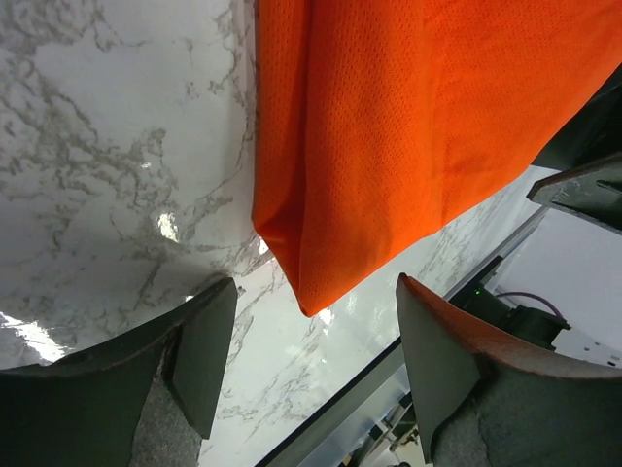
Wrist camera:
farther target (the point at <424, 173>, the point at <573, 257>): The point at <573, 257>.
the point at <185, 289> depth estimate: 0.134 metres.
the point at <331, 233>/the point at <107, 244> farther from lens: The point at <331, 233>.
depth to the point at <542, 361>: 0.069 metres.
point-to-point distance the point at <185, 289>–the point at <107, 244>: 0.038 metres.
